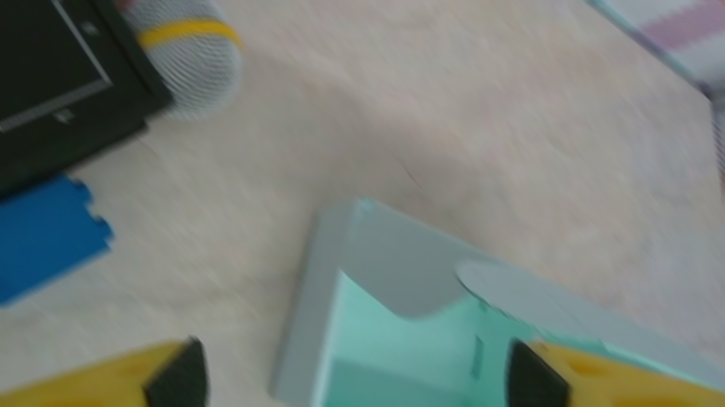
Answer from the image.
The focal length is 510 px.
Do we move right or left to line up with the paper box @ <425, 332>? right
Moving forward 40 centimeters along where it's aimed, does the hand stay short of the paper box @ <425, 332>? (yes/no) no
